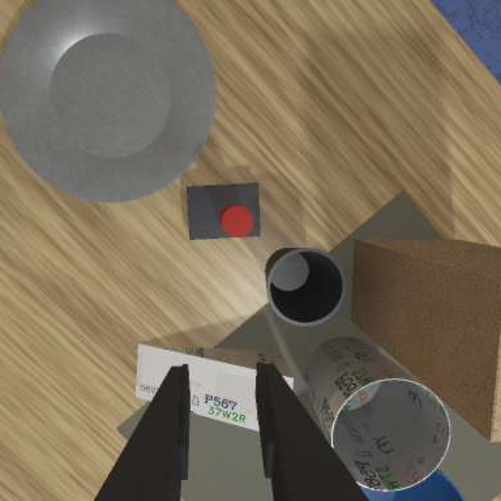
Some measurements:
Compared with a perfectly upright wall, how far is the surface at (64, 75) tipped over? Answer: 90°
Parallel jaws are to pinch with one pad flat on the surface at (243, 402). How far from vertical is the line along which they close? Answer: 24°
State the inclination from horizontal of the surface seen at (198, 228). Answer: 0°
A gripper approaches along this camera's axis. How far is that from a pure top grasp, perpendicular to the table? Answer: 10°
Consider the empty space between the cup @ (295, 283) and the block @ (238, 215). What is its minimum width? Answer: 2.2 cm
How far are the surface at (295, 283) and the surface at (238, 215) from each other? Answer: 12.6 cm
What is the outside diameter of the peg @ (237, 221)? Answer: 2.5 cm
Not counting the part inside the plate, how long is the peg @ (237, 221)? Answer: 6.4 cm
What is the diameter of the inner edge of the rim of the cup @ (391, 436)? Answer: 9.0 cm
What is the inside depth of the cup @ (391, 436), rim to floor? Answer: 11.2 cm
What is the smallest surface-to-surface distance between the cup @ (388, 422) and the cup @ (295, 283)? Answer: 4.6 cm
